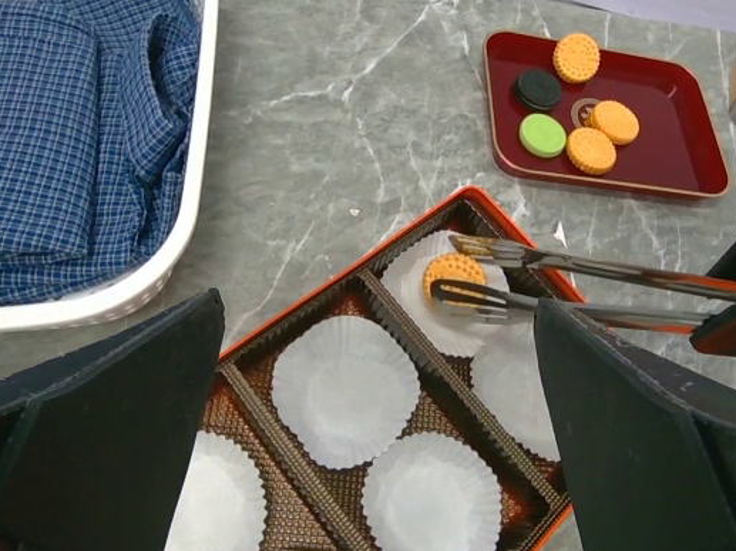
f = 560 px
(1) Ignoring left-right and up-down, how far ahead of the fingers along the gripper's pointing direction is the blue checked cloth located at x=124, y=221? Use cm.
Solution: In the pointing direction, the distance still to close between the jaws and the blue checked cloth located at x=124, y=221 is 15.9 cm.
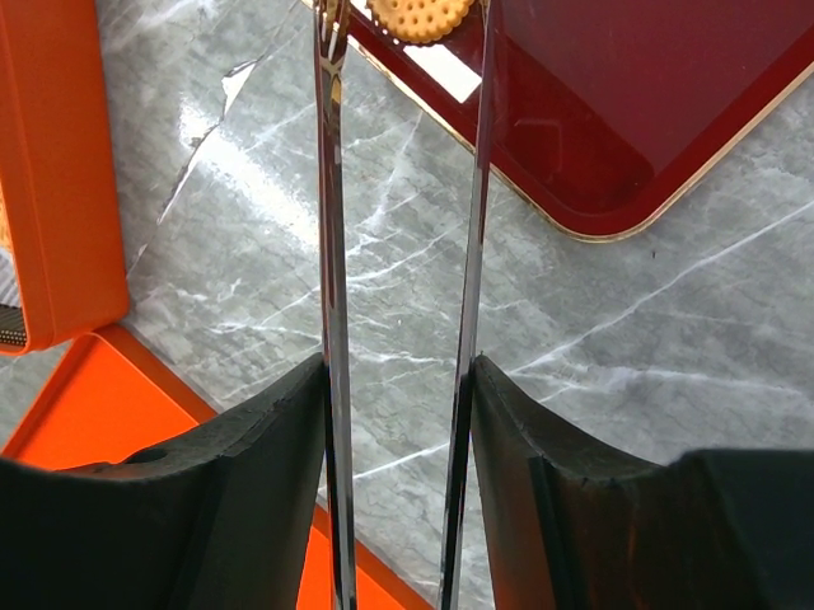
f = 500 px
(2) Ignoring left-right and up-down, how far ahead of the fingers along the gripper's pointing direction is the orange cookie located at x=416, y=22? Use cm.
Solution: In the pointing direction, the distance still to close between the jaws and the orange cookie located at x=416, y=22 is 13.8 cm.
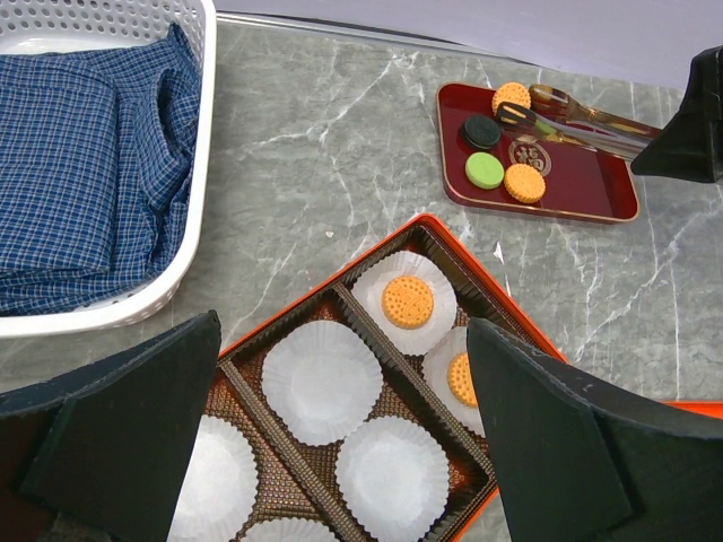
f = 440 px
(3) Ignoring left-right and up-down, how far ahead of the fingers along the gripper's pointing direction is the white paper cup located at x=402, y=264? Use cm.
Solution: In the pointing direction, the distance still to close between the jaws and the white paper cup located at x=402, y=264 is 18.8 cm.
